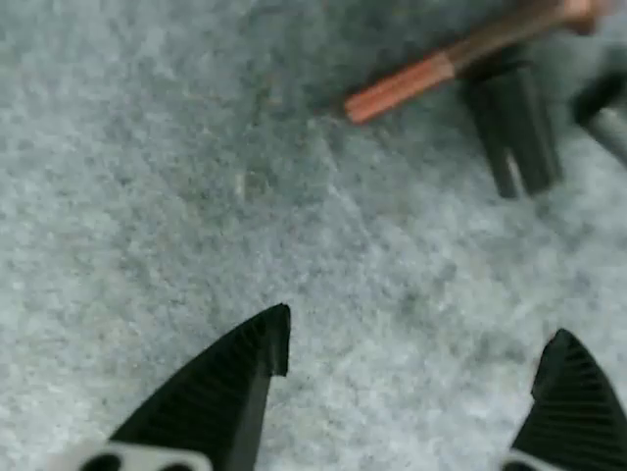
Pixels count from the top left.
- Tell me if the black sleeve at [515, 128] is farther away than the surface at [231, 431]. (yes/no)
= yes
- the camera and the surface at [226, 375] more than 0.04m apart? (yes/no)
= yes
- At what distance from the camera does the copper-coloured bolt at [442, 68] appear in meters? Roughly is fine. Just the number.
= 0.13
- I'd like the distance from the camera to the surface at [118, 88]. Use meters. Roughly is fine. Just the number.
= 0.13
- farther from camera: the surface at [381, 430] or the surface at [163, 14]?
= surface at [381, 430]
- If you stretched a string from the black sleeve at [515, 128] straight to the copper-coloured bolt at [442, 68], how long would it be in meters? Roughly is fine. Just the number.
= 0.03
